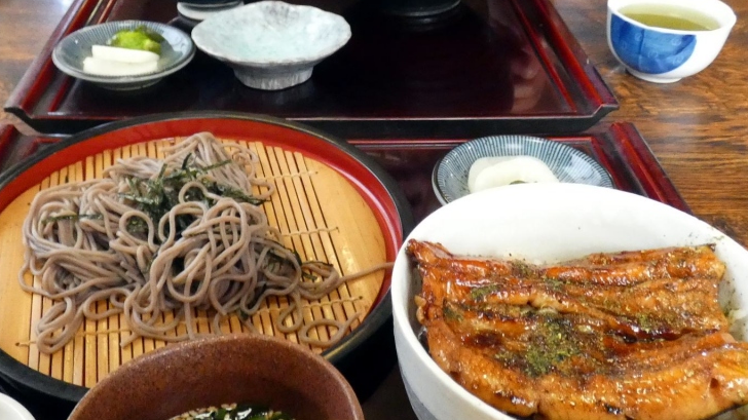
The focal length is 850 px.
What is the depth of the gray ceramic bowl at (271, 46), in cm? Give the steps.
Endpoints: (204, 53), (348, 23)
True size ~ 10.1 cm
Size in pixels = sqrt((348 - 204)**2 + (53 - 23)**2) = 147 px
Distance = focal length * true size / size in pixels = 850 * 10.1 / 147 = 58.4 cm
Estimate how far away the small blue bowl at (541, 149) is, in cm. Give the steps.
Endpoints: (431, 179), (599, 163)
True size ~ 9.7 cm
Size in pixels = sqrt((599 - 431)**2 + (179 - 163)**2) = 169 px
Distance = focal length * true size / size in pixels = 850 * 9.7 / 169 = 48.8 cm
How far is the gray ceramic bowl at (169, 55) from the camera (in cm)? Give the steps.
Endpoints: (51, 55), (193, 55)
True size ~ 9.7 cm
Size in pixels = 193 - 51 = 142 px
Distance = focal length * true size / size in pixels = 850 * 9.7 / 142 = 58.1 cm
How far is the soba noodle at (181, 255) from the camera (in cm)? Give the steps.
Endpoints: (19, 273), (390, 264)
True size ~ 19.0 cm
Size in pixels = sqrt((390 - 19)**2 + (273 - 264)**2) = 371 px
Distance = focal length * true size / size in pixels = 850 * 19.0 / 371 = 43.5 cm
